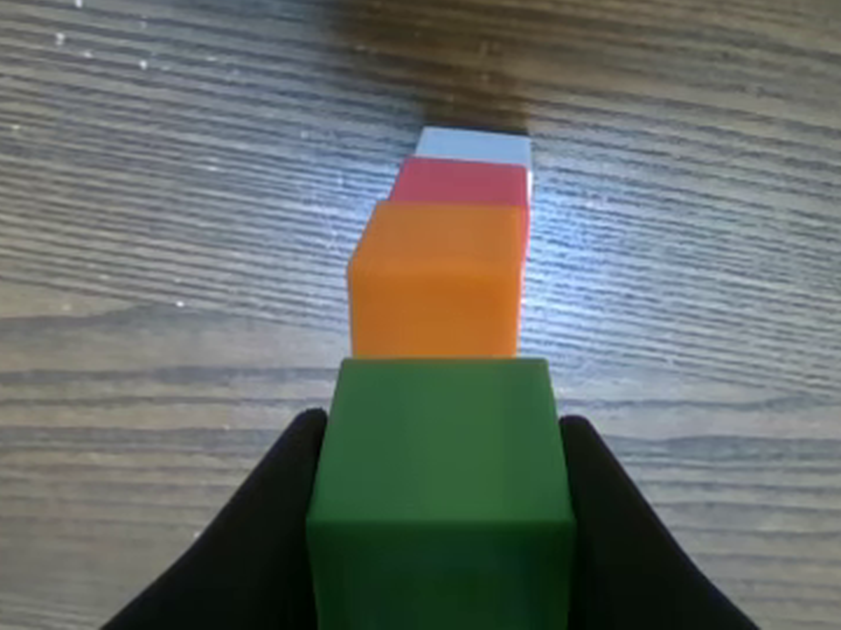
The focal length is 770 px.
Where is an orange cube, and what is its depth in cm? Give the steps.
Location: (438, 260)
Opposite edges: (348, 278), (521, 285)
Size in pixels = sqrt((521 - 348)^2 + (285 - 278)^2) = 173 px
Physical size: about 2.7 cm
Distance = focal length * physical size / size in pixels = 770 * 2.7 / 173 = 12.0 cm
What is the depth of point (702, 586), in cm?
6.4
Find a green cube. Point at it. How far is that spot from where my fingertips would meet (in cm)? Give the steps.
Where the fingertips would meet: at (454, 453), depth: about 9.9 cm
Green cube: at (442, 521), depth: about 7.8 cm
Forward = object depth - fingertip depth = 7.8 - 9.9 = -2.1 cm
Right of the fingertips: about -0.1 cm
Down from the fingertips: about 0.1 cm
Distance = sqrt(forward^2 + right^2 + down^2) = sqrt((-2.1)^2 + (-0.1)^2 + 0.1^2) = 2.1 cm
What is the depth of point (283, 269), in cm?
20.2
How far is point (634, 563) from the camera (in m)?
0.07
